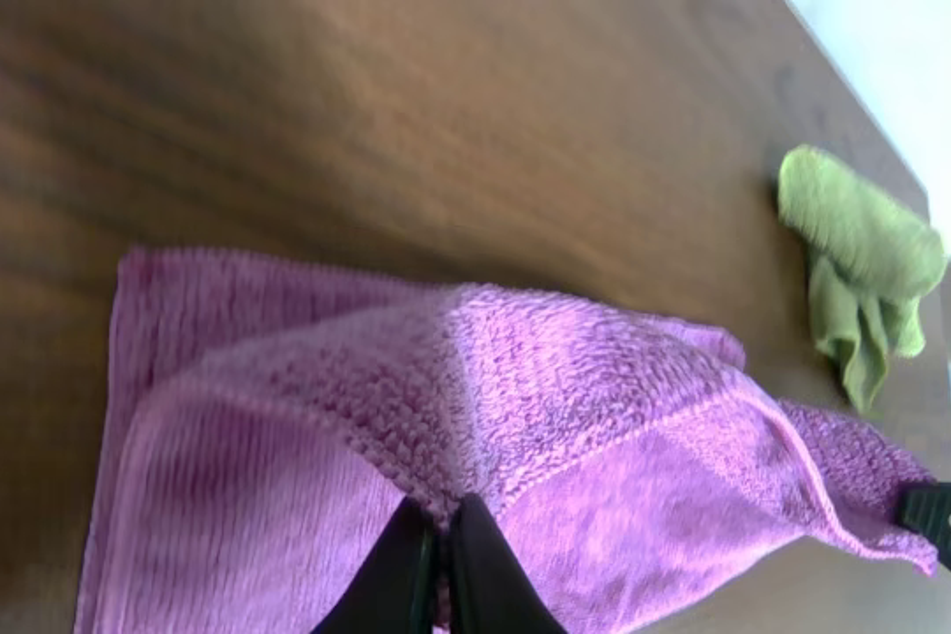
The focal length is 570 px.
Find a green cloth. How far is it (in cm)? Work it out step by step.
Position in the image: (877, 254)
Edges: (809, 285), (942, 249)
Apparent size = √((942 − 809)² + (285 − 249)²) = 138 px
True size ≈ 9.8 cm
Depth = focal length × true size ÷ apparent size = 570 × 9.8 ÷ 138 = 40.5 cm
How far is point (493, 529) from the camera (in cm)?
7.8
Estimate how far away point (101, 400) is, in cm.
11.8
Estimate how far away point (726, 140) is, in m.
0.346
